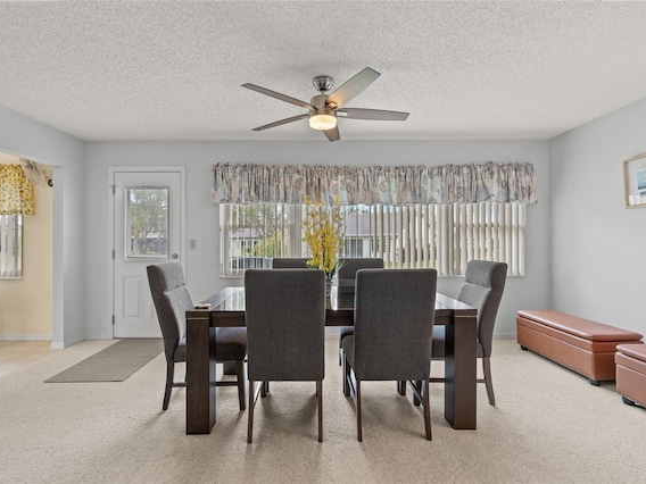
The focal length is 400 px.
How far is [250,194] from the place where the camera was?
16.1ft

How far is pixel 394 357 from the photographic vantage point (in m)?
2.36

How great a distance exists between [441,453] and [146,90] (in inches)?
135

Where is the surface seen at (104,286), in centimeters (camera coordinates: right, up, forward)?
(-271, -56, 502)

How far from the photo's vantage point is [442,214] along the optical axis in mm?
4971

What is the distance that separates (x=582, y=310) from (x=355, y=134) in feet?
10.6

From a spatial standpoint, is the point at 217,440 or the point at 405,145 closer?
the point at 217,440

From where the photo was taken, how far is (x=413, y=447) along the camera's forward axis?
2272mm

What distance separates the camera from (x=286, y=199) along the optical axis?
4.91 m

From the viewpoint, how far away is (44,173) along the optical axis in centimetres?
501

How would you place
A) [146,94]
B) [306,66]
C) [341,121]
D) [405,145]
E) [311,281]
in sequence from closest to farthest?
[311,281] < [306,66] < [146,94] < [341,121] < [405,145]

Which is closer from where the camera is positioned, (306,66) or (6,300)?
(306,66)

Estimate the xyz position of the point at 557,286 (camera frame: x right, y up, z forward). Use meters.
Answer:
(2.85, -0.55, 4.83)

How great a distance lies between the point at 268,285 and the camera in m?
2.25

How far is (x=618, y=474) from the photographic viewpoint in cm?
199

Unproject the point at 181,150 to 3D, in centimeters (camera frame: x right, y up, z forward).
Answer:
(-176, 114, 504)

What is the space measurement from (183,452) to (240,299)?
1.05 metres

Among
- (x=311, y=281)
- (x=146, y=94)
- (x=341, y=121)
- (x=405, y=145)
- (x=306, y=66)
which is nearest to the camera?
(x=311, y=281)

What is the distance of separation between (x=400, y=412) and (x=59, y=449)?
6.80 feet

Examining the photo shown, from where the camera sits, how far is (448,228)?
4978mm

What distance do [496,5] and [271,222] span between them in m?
3.40

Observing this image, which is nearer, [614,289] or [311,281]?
[311,281]

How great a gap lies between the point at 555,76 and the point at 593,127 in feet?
5.06
